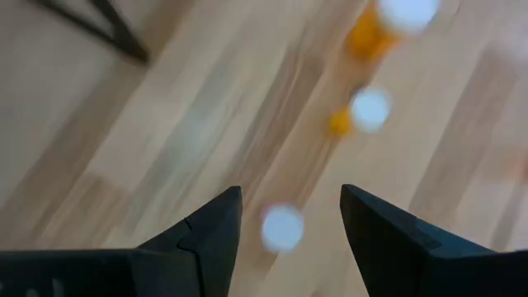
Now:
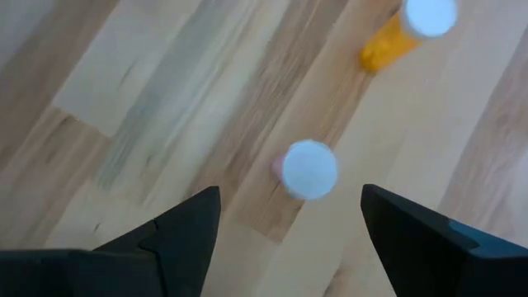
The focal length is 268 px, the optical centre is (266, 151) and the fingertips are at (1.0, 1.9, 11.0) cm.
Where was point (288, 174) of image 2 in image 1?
[267, 230]
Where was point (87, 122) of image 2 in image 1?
[114, 182]
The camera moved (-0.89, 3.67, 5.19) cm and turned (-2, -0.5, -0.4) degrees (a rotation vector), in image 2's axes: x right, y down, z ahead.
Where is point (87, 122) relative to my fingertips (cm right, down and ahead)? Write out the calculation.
Same point in image 1: (114, 182)
Lens distortion: small
Corrected for the turn = (114, 182) rotated by (2, 0.5, 0.4) degrees = (117, 171)
Disparity in y = 171 − 122 = 49 px
Pixels from centre = 171 − 151 = 20 px
Depth = (focal length × move down − pixels from centre × move ahead) / disparity = (268 × 3.67 − 20 × 5.19) / 49 = (983.56 − 103.8) / 49 = 879.76 / 49 = 18.0 cm
Right of the camera ≈ -12.2 cm
Down from the camera ≈ -1.9 cm
From the fingertips = (right, down, depth) − fingertips = (-12.2, -1.9, 18.0) − (1.0, 1.9, 11.0) = (-13.2, -3.8, 7.0) cm
Would closing now pinch that exact spot? no
